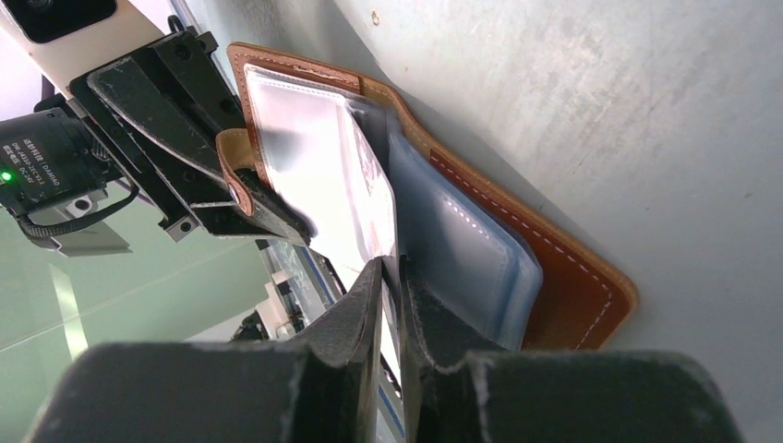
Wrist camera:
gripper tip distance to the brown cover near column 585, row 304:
3 inches.
